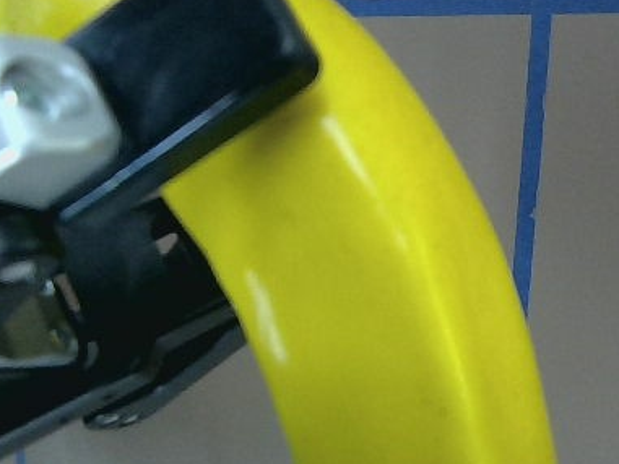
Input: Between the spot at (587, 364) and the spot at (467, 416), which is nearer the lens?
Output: The closer one is the spot at (467, 416).
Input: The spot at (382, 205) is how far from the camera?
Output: Roughly 9.3 cm.
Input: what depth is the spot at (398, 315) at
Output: Roughly 9.2 cm from the viewpoint.
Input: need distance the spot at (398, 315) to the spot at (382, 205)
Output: It comes to 1.4 cm.
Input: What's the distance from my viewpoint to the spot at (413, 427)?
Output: That's 9.2 cm.
